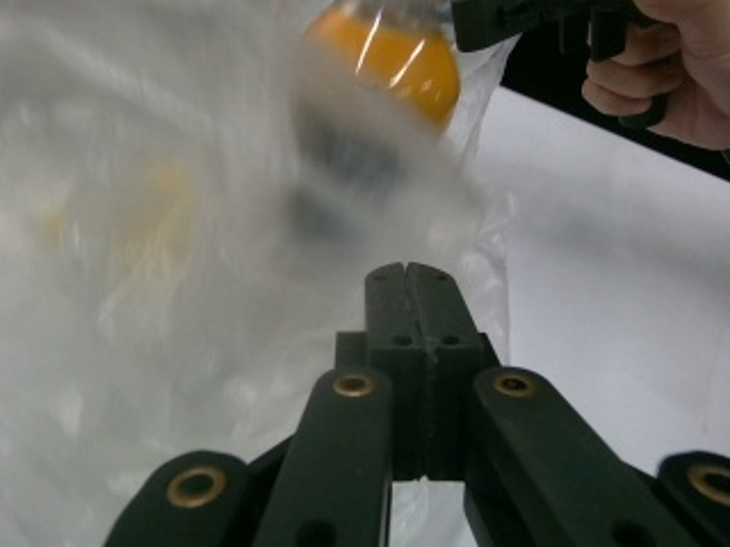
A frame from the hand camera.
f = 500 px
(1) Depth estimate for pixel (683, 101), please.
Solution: About 0.273 meters.
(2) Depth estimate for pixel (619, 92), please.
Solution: About 0.270 meters.
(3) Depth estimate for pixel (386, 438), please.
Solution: About 0.062 meters.
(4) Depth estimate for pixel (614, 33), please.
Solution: About 0.238 meters.
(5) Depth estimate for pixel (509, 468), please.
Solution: About 0.060 meters.
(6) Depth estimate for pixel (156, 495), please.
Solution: About 0.056 meters.
